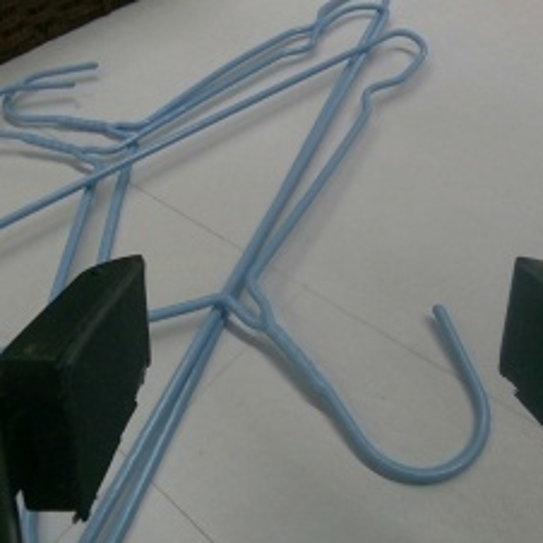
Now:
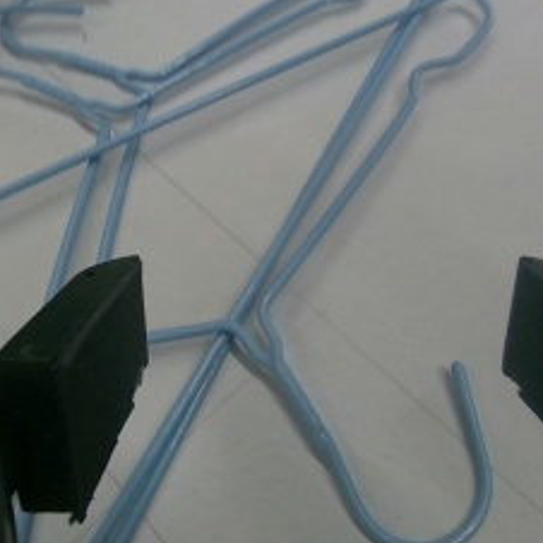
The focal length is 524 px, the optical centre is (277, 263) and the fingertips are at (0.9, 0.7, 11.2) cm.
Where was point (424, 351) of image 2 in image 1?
[406, 306]
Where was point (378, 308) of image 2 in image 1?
[359, 275]
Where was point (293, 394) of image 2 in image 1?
[288, 349]
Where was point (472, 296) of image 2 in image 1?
[444, 256]
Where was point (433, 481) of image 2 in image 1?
[432, 414]
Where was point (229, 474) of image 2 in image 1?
[233, 433]
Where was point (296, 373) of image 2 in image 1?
[289, 332]
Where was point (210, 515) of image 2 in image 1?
[217, 471]
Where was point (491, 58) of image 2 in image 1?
[432, 79]
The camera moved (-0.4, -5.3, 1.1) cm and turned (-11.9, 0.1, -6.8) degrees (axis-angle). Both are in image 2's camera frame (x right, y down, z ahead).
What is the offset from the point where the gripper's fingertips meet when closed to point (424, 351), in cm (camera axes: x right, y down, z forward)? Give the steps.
In image 1: (406, 306)
Lens distortion: small
Corrected for the turn = (406, 306) rotated by (11.9, -0.1, 6.8) degrees = (406, 212)
Disparity in y = 212 − 351 = -139 px
Pixels from centre = 212 − 263 = -51 px
Depth = (focal length × move down − pixels from centre × move ahead) / disparity = (524 × (-5.3) − (-51) × 1.1) / (-139) = (-2777.2 − (-56.1)) / (-139) = -2721.1 / (-139) = 19.6 cm
Right of the camera = (x − centre x) × depth / focal length = (424 − 277) × 19.6 / 524 = 5.5 cm
Down from the camera = (y − centre y) × depth / focal length = (351 − 263) × 19.6 / 524 = 3.3 cm
From the fingertips = (right, down, depth) − fingertips = (5.5, 3.3, 19.6) − (0.9, 0.7, 11.2) = (4.6, 2.6, 8.4) cm
Between the fingers? no
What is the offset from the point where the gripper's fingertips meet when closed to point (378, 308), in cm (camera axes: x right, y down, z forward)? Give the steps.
In image 1: (359, 275)
Lens distortion: small
Corrected for the turn = (359, 275) rotated by (11.9, -0.1, 6.8) degrees = (364, 175)
Disparity in y = 175 − 308 = -133 px
Pixels from centre = 175 − 263 = -88 px
Depth = (focal length × move down − pixels from centre × move ahead) / disparity = (524 × (-5.3) − (-88) × 1.1) / (-133) = (-2777.2 − (-96.8)) / (-133) = -2680.4 / (-133) = 20.2 cm
Right of the camera = (x − centre x) × depth / focal length = (378 − 277) × 20.2 / 524 = 3.9 cm
Down from the camera = (y − centre y) × depth / focal length = (308 − 263) × 20.2 / 524 = 1.7 cm
From the fingertips = (right, down, depth) − fingertips = (3.9, 1.7, 20.2) − (0.9, 0.7, 11.2) = (3.0, 1.0, 9.0) cm
Between the fingers? no
